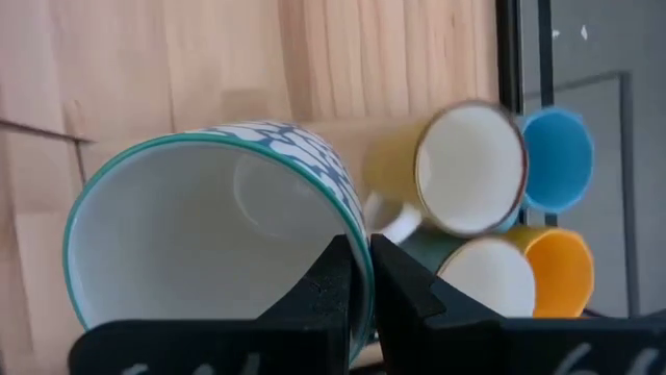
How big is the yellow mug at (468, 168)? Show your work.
Physical span ≈ 14.4 cm
Edge pixels: (363, 176), (527, 164)
Span in pixels = √((527 - 363)² + (176 - 164)²) = 164 px
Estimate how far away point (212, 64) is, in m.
0.332
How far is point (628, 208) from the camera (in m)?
1.647
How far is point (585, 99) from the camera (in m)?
1.524
